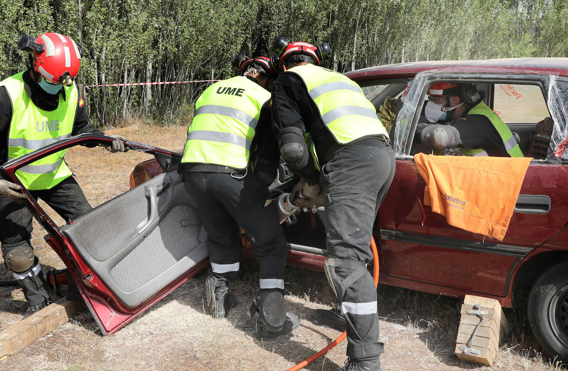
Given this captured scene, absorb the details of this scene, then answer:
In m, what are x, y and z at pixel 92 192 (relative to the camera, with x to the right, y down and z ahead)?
(-2.60, 0.10, 6.61)

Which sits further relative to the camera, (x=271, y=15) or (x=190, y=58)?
(x=271, y=15)

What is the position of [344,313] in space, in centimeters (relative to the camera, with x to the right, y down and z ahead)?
(31, 66, 254)

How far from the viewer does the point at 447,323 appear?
3.21 m

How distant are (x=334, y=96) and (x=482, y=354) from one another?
5.30 feet

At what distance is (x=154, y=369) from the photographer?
9.19 ft

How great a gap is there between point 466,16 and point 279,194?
23.2 meters

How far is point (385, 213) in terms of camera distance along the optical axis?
9.92 ft

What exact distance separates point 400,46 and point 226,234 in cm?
1935

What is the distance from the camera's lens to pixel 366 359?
2.53 meters

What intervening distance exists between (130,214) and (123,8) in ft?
31.3

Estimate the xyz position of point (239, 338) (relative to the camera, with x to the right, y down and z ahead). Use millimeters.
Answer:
(-287, 984, 3151)

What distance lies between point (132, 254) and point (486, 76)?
7.91ft

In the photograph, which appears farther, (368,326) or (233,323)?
(233,323)

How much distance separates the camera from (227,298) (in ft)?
11.3

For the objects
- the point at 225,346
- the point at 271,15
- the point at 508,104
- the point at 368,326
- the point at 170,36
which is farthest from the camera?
the point at 271,15

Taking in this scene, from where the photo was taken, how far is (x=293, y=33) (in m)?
16.7

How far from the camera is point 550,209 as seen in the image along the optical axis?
2.56 meters

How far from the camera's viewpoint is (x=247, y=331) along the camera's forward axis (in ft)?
10.7

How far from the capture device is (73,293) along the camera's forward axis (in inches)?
133

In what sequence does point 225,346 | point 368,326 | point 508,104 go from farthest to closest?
1. point 508,104
2. point 225,346
3. point 368,326

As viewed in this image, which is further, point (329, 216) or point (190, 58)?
point (190, 58)

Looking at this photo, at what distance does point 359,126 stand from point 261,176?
32.3 inches
